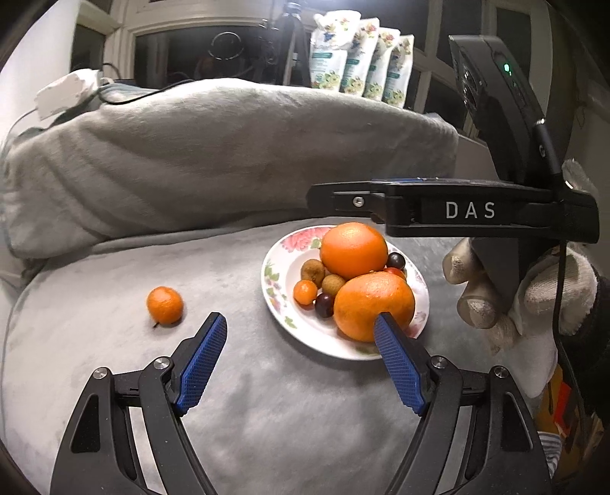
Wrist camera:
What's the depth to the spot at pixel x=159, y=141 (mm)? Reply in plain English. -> The z-distance from the camera to the spot at pixel x=159, y=141 is 200 mm.
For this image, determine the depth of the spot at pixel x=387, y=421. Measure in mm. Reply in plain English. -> The estimated depth of the spot at pixel x=387, y=421 from the camera is 145 mm.
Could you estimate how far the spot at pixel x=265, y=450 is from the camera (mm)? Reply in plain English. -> Seen from the camera, the spot at pixel x=265, y=450 lies at a depth of 124 mm.
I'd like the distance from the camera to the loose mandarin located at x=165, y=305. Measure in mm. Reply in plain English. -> The loose mandarin located at x=165, y=305 sits 185 mm from the camera.
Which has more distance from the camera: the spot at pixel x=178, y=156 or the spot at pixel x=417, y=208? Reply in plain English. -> Comparing how far the spot at pixel x=417, y=208 and the spot at pixel x=178, y=156 are from the camera, the farther is the spot at pixel x=178, y=156.
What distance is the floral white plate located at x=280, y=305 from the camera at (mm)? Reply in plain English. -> Looking through the camera, the floral white plate located at x=280, y=305 is about 206 mm away.
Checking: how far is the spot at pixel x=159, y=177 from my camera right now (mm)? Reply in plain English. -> The spot at pixel x=159, y=177 has a depth from the camera of 226 mm.
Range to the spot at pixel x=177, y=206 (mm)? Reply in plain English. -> Looking through the camera, the spot at pixel x=177, y=206 is about 263 mm away.
